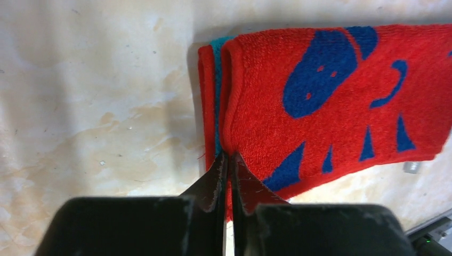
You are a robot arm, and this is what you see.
Am I, at my fingertips, closer than 20 cm to the towel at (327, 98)? Return a boolean.
Answer: true
